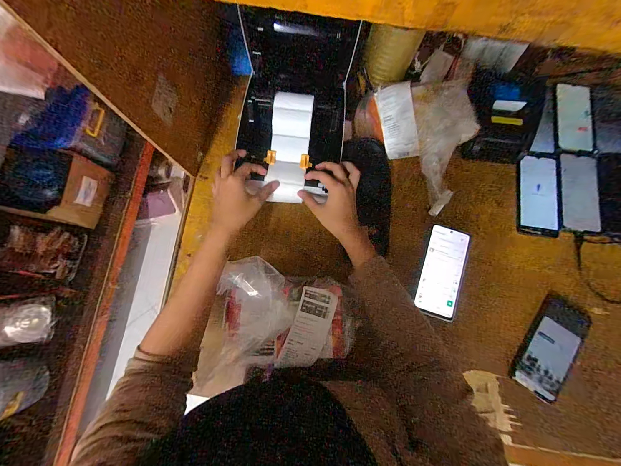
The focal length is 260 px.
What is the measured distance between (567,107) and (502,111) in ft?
0.677

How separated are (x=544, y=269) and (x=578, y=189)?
0.624 feet

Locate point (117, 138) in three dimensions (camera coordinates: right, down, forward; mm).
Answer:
(-773, -377, 1047)

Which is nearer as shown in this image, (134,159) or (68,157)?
(68,157)

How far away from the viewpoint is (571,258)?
485 mm

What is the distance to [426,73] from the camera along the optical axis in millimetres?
553

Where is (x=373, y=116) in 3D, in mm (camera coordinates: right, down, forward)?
(122, -227, 509)

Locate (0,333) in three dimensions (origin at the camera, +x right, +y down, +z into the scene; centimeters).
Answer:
(-110.2, 35.8, 92.9)

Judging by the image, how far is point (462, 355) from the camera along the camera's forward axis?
0.458 meters

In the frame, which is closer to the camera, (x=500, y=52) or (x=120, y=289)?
(x=500, y=52)

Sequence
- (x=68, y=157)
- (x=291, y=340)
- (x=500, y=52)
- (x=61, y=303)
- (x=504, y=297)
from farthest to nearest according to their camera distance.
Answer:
1. (x=61, y=303)
2. (x=68, y=157)
3. (x=500, y=52)
4. (x=504, y=297)
5. (x=291, y=340)

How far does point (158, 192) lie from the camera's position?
1252 mm

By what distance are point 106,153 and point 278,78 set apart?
931 millimetres

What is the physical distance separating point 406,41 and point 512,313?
0.520m

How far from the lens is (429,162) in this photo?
437 mm

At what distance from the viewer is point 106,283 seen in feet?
3.579

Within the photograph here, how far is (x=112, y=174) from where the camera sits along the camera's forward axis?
107.5cm

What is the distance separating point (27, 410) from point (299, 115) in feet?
4.467

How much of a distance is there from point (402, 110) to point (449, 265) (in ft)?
0.946

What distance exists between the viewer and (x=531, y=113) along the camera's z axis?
0.485 meters

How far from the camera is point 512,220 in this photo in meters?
0.511

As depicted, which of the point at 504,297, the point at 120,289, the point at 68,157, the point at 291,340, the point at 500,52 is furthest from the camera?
the point at 120,289

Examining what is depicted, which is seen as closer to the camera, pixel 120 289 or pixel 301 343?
pixel 301 343
